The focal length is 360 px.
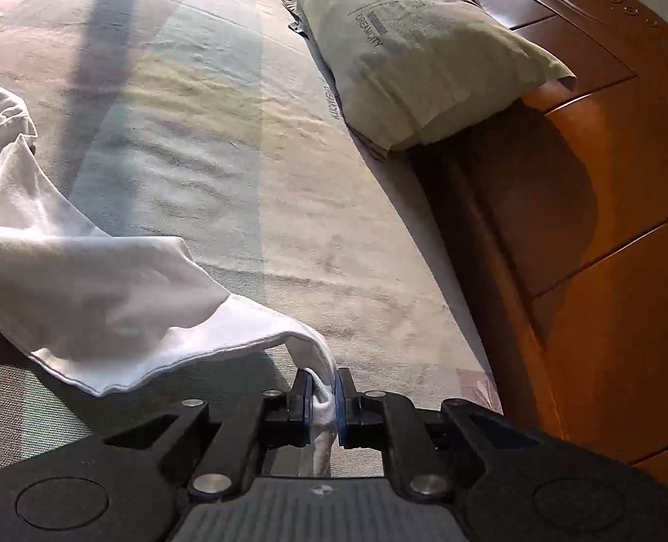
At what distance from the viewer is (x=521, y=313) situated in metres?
0.434

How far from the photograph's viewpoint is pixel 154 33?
385 mm

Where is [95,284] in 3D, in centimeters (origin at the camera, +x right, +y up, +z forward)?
(-11.4, -0.5, 15.1)

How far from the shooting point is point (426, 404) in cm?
31.6

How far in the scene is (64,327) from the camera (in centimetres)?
14.4

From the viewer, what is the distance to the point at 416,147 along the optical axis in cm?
60.9

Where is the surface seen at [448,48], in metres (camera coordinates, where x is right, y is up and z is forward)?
(0.168, 0.328, 0.452)

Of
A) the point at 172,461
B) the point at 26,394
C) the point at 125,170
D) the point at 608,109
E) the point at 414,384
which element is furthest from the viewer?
the point at 608,109

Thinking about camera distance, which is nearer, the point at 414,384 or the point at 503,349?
the point at 414,384

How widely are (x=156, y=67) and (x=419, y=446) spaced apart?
17.92 inches

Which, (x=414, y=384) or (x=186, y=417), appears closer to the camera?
(x=186, y=417)

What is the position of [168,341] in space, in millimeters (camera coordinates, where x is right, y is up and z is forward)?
(-80, -33, 163)

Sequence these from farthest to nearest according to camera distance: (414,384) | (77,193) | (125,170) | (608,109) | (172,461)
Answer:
(608,109)
(414,384)
(125,170)
(77,193)
(172,461)

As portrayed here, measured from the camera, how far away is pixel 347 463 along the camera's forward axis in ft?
0.764

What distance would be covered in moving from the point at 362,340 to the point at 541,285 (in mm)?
286

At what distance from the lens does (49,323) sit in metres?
0.140

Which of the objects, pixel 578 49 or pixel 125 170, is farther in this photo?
pixel 578 49

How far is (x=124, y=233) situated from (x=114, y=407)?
0.432 feet

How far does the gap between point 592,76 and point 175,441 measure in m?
0.712

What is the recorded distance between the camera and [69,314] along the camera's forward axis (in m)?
0.145

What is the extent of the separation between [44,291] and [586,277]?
0.532 metres

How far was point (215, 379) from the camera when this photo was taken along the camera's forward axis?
201 millimetres

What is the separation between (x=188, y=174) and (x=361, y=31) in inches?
16.96
